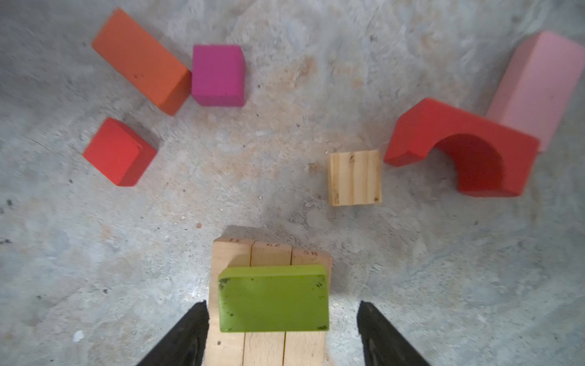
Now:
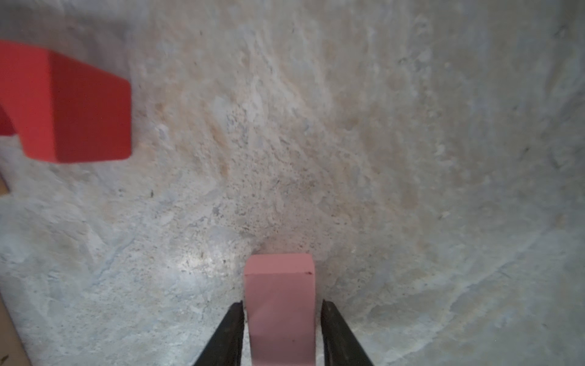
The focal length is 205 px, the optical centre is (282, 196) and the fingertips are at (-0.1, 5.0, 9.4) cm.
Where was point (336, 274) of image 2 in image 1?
out of view
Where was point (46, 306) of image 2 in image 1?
[358, 291]
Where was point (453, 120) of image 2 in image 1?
out of view
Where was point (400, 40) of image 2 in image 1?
out of view
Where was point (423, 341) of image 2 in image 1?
out of view
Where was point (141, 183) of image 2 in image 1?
[471, 214]
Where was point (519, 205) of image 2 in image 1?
out of view
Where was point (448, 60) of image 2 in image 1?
out of view
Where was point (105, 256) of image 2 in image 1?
[423, 261]
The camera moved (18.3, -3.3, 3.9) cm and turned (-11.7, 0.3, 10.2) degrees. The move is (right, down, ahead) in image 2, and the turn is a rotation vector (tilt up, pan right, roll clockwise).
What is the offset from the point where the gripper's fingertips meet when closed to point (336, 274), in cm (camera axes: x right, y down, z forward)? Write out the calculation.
Same point in image 1: out of view, so can't triangulate
Depth by eye ≈ 9.8 cm
Right of the camera ≈ 2.6 cm
Down from the camera ≈ 3.5 cm
Offset = (right, down, depth) - fingertips = (2.6, 3.5, 9.8) - (-0.1, 5.0, 9.4) = (2.7, -1.5, 0.4) cm
Between the fingers? maybe
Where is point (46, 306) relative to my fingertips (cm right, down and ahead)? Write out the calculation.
Same point in image 1: (358, 291)
Lens distortion: small
Without the rotation = (358, 291) rotated by (11.7, -0.3, -10.2) degrees = (363, 231)
Disparity in x = 363 - 46 = 317 px
Pixels from centre = 363 - 282 = 81 px
Depth = (focal length * move right - pixels from centre * move ahead) / disparity = (205 * 18.3 - 81 * 3.9) / 317 = (3751.5 - 315.9) / 317 = 3435.6 / 317 = 10.8 cm
Right of the camera ≈ -12.5 cm
Down from the camera ≈ 5.4 cm
Offset = (right, down, depth) - fingertips = (-12.5, 5.4, 10.8) - (-0.1, 5.0, 9.4) = (-12.4, 0.4, 1.4) cm
Between the fingers? no
